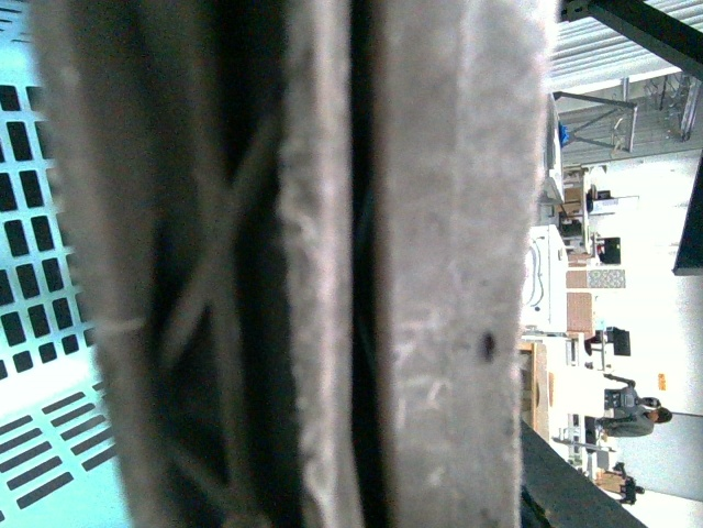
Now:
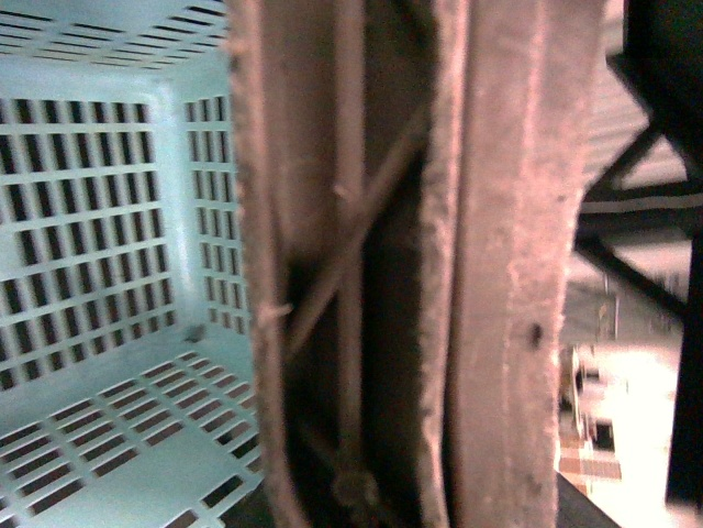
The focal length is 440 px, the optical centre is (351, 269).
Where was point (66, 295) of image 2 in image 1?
out of view
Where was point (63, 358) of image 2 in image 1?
out of view
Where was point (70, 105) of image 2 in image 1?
out of view
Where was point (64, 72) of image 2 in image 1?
out of view
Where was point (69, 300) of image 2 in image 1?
out of view
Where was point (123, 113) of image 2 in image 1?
out of view
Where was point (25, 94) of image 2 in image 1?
out of view
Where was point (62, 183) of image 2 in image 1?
out of view
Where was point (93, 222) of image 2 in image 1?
out of view
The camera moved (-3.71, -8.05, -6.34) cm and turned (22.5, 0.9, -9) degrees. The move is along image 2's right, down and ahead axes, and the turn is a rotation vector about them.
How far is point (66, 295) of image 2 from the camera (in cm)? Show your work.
In image 1: out of view, so can't triangulate
Depth ≈ 28.3 cm
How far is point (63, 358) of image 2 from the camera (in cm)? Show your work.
In image 1: out of view, so can't triangulate
Depth ≈ 28.6 cm
